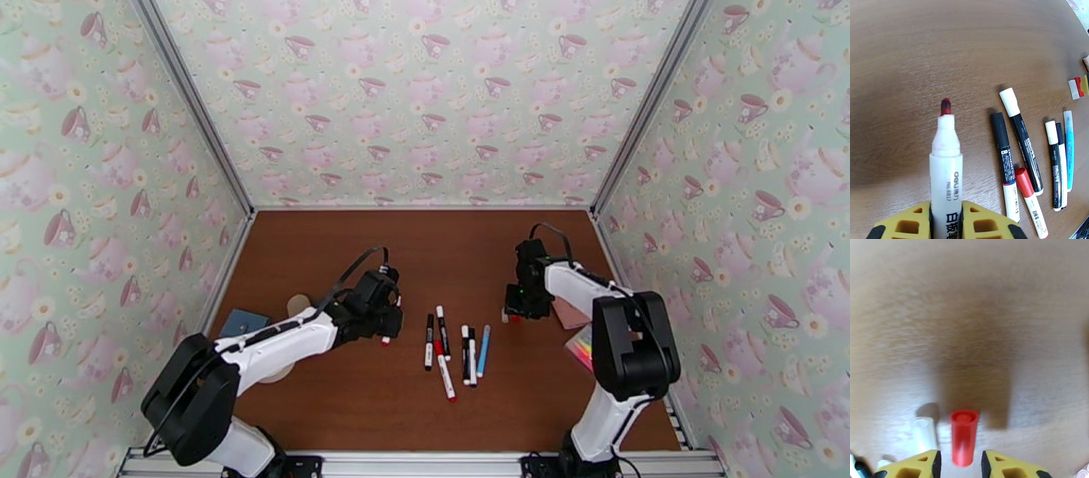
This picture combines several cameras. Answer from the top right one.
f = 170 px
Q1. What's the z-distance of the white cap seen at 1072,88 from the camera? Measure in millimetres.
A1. 258 millimetres

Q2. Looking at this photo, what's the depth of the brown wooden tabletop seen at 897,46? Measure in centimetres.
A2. 16.3 centimetres

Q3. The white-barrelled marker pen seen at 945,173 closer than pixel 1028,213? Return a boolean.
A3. true

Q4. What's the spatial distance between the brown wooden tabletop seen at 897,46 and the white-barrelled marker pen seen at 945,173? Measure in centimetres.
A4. 15.9 centimetres

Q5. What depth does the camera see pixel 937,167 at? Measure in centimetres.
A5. 6.9 centimetres

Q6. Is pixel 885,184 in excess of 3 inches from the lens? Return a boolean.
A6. true

